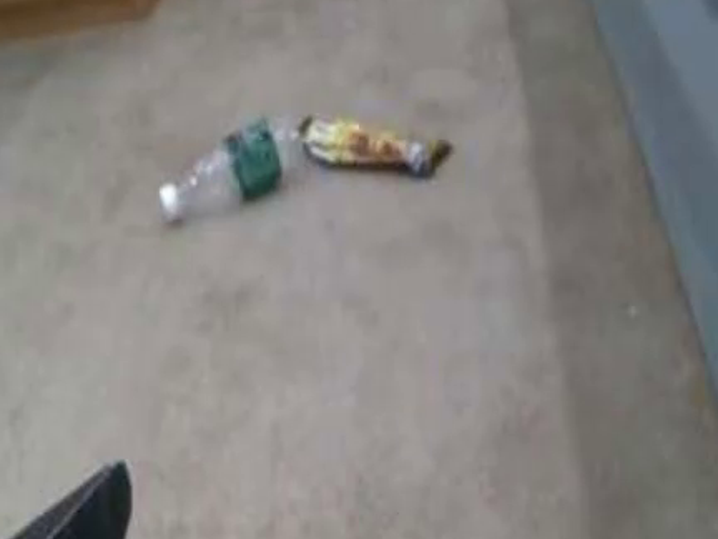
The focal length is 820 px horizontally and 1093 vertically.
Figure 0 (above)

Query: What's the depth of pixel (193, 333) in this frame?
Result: About 84.7 cm
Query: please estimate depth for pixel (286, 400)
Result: About 75.1 cm
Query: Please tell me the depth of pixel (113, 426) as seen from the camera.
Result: About 76.6 cm
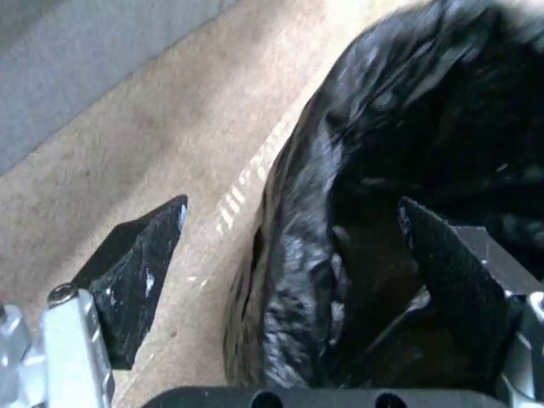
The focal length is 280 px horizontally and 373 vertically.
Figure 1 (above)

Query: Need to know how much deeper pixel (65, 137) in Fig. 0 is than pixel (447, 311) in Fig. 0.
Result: About 43.4 cm
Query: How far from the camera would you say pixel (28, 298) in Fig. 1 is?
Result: About 28.9 cm
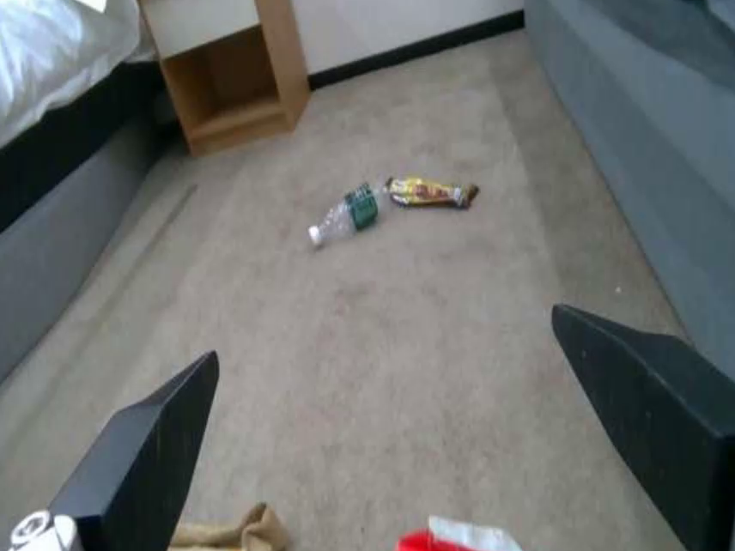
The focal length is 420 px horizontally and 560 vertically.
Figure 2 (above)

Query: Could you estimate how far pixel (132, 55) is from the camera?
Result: About 127.6 cm
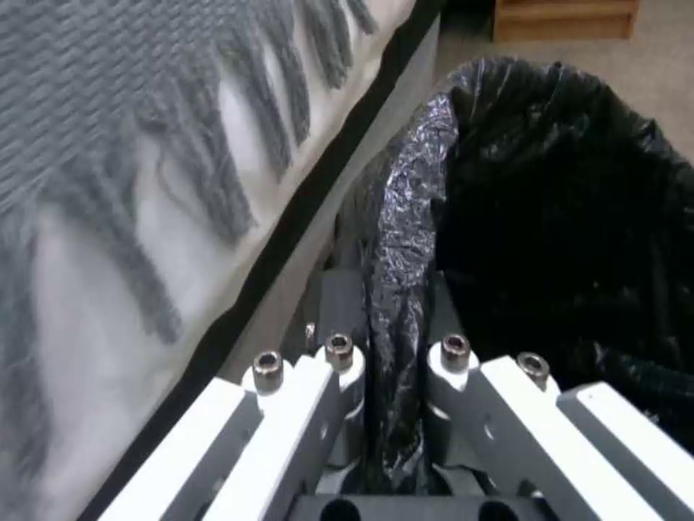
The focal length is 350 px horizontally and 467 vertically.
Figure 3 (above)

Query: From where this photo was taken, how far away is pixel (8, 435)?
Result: About 16.8 cm
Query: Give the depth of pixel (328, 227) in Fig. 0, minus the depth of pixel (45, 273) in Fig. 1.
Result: 64.3 cm
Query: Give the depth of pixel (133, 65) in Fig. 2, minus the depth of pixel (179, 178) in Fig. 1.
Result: 98.0 cm
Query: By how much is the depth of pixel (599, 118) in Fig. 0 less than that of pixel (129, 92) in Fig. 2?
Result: 30.7 cm
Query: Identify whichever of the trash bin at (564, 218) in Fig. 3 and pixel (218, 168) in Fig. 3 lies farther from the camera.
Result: Pixel (218, 168) in Fig. 3
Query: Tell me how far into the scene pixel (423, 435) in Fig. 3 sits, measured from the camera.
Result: About 9.4 cm
